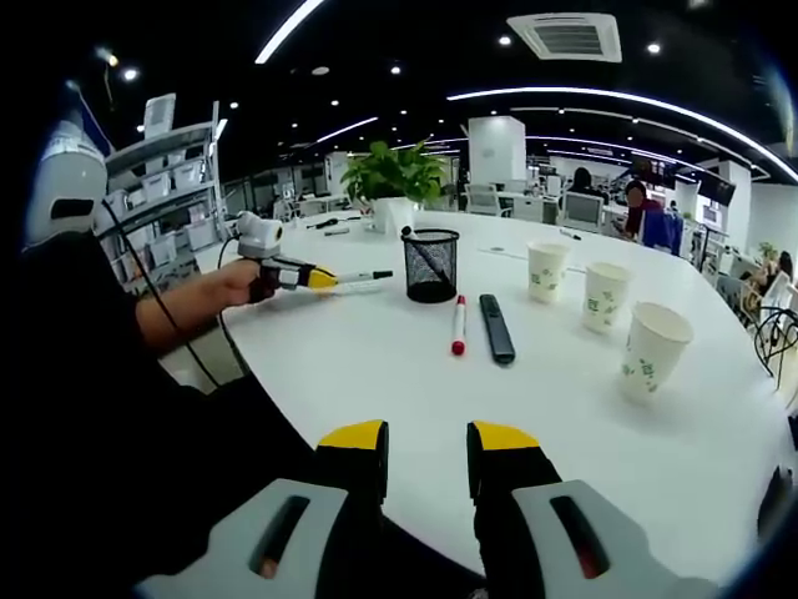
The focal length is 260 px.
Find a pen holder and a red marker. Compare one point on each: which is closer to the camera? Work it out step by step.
Pen holder: at (430, 250), depth ≈ 36.3 cm
Red marker: at (458, 346), depth ≈ 27.9 cm
Comparison: 27.9 < 36.3
Closer: red marker
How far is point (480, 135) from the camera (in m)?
4.37
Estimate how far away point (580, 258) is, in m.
0.59
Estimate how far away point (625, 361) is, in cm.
19.1
